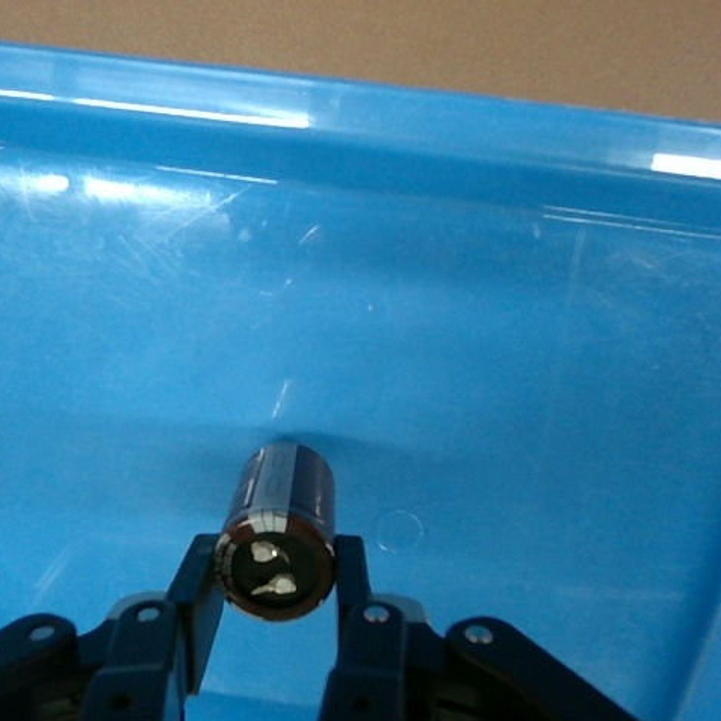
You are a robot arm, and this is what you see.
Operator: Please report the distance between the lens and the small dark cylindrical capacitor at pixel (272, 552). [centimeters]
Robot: 13.9
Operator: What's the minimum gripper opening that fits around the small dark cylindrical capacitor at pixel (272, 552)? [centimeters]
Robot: 2.6
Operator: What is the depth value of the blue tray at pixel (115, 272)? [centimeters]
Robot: 17.9
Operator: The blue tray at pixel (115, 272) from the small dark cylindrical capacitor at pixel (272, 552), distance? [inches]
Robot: 3.8
